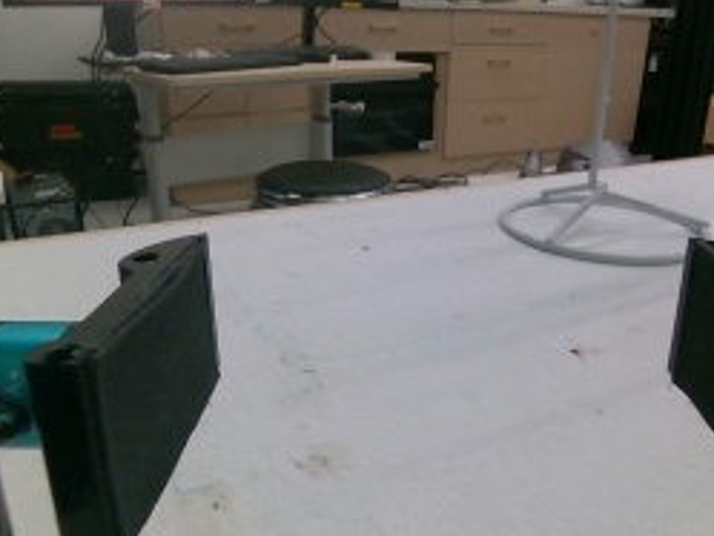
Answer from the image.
Query: What is the distance between the camera and point (61, 439)? (Unit: cm) Roughly is fine. Don't use digits.
Result: Seven centimetres.
Query: Looking at this photo, what's the depth of point (574, 305)? (Unit: cm) Roughly is fine. Don't use digits.
Result: Thirty-one centimetres.
Query: Say the depth of point (32, 216). (Unit: cm) Roughly is fine. Don't use digits.
Result: One hundred fifty-eight centimetres.
Query: Estimate depth: point (508, 210). (Unit: cm) Roughly is fine. Don't use digits.
Result: Forty-five centimetres.
Query: does point (569, 290) sit closer to the lens than point (325, 505) does
Result: No.
Query: How far back from the lens is point (368, 422)? (Unit: cm) Roughly is fine. Don't use digits.
Result: Twenty-three centimetres.
Query: Distance from point (32, 216) to point (368, 422)? (Unit: cm) Roughly is fine. Don't use digits.
Result: One hundred fifty-nine centimetres.
